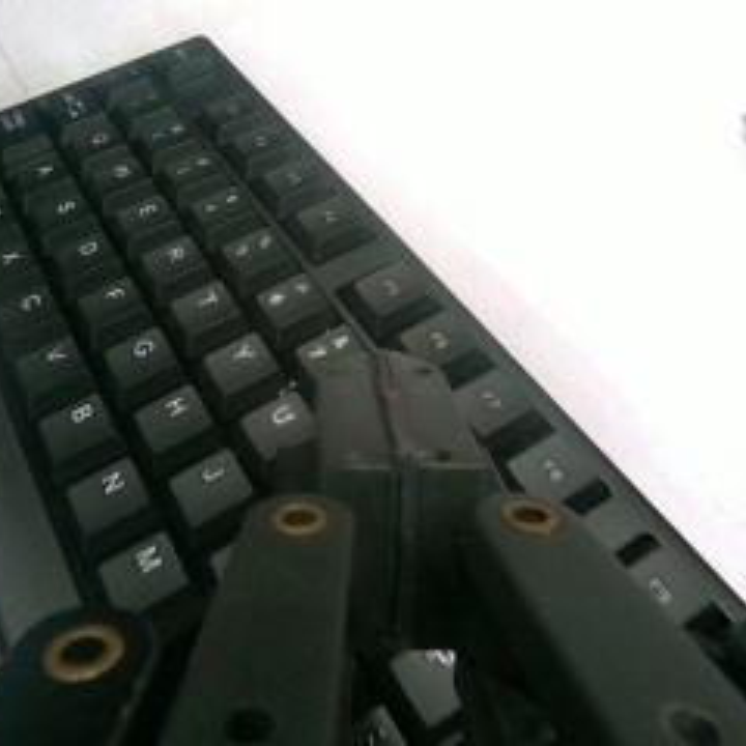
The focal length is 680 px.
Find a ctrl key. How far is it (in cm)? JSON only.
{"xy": [141, 576], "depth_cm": 12.8}
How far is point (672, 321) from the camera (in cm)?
18.4
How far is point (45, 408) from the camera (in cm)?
15.3
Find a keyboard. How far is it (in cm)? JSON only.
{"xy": [132, 259], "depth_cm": 17.8}
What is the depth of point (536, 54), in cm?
25.5
